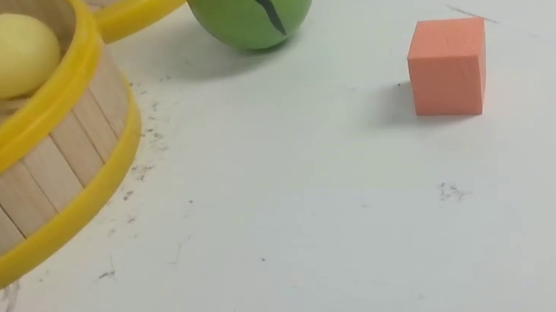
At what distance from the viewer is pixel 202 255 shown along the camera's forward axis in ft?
1.035

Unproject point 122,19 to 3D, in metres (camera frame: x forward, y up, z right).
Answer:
(0.479, 0.091, -0.102)

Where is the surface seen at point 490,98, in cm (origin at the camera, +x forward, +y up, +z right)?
(34.0, 3.0, 10.8)

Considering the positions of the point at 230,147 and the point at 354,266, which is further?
the point at 230,147

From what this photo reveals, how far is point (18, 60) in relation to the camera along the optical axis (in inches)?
15.63

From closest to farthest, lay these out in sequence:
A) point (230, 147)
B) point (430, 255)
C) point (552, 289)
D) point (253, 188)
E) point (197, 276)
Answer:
point (552, 289), point (430, 255), point (197, 276), point (253, 188), point (230, 147)

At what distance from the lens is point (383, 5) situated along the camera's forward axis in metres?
0.434

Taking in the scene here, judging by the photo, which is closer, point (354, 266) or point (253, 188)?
point (354, 266)

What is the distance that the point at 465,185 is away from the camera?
0.990 ft

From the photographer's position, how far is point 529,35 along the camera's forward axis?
0.370m

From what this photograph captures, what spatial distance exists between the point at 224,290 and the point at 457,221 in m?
0.105

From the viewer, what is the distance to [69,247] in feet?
1.132

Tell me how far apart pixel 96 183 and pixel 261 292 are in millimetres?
114

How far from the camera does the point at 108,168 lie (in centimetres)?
36.0

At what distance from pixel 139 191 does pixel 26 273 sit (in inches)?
2.58

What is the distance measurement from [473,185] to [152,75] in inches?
8.94

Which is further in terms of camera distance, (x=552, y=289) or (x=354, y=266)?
(x=354, y=266)

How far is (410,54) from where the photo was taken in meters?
0.324

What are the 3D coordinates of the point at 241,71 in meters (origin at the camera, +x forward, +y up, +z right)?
(0.421, 0.051, -0.021)

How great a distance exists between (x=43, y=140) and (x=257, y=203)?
0.326 feet

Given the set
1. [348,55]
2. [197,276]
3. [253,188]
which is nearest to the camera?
[197,276]

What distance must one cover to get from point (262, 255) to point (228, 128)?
0.324 feet

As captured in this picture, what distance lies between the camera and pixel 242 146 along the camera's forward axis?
0.366 metres
